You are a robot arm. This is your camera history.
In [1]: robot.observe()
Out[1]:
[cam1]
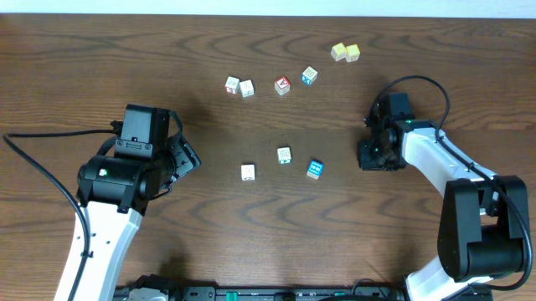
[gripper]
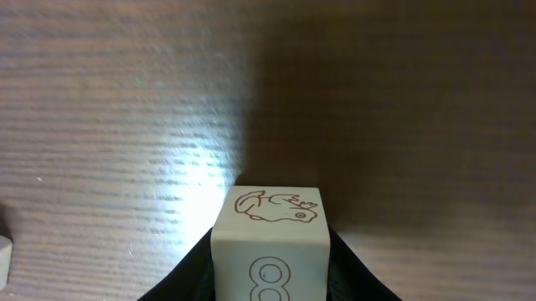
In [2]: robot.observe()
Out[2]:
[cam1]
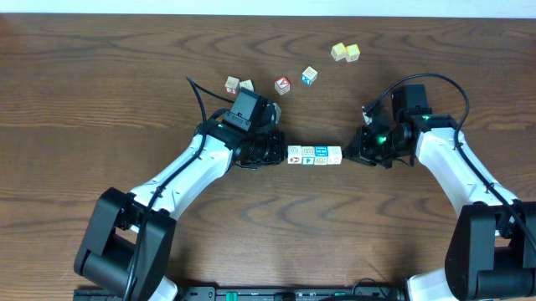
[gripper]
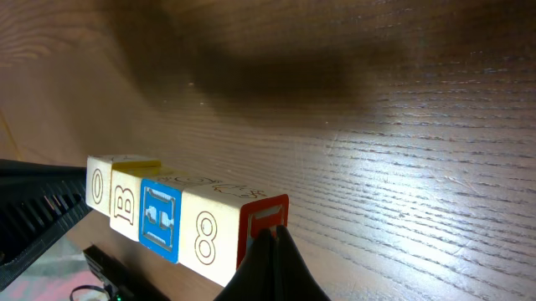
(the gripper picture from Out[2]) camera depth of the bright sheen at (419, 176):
5.3 in.
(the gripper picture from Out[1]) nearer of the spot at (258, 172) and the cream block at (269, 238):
The cream block at (269, 238).
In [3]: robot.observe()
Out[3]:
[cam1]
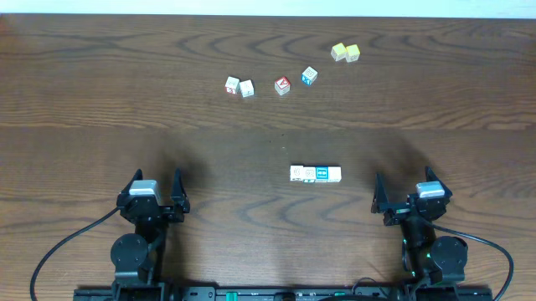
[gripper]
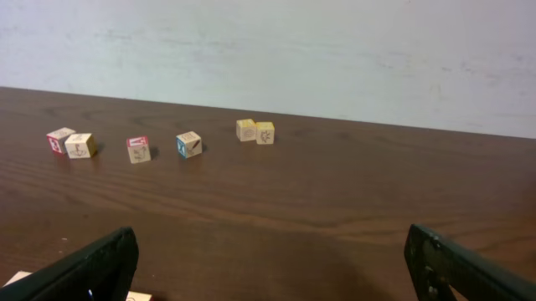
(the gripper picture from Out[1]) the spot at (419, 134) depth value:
3.4 in.
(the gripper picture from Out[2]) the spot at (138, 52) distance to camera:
9.6 in.
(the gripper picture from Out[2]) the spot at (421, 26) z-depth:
4.5 in.
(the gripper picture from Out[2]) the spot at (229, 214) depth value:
3.5 in.
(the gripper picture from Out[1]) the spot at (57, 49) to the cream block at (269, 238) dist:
3.6 in.
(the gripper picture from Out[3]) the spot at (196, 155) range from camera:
17.4 in.
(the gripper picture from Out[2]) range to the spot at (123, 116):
11.9 in.
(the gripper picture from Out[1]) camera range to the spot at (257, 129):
3.6 in.
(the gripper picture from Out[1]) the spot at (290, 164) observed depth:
3.7 in.
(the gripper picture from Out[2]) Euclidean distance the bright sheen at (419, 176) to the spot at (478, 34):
2.6 in.
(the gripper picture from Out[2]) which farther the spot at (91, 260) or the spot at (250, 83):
The spot at (91, 260).
